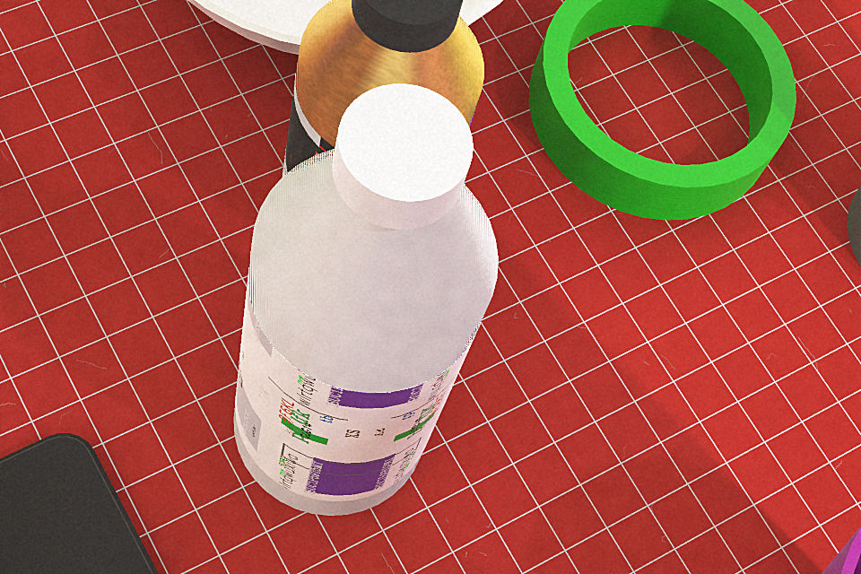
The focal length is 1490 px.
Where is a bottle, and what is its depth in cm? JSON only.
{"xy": [361, 304], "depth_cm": 35.1}
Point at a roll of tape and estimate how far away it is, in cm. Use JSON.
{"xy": [631, 171], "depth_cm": 51.5}
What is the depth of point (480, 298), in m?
0.369
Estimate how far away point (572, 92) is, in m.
0.526
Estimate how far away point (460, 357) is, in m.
0.386
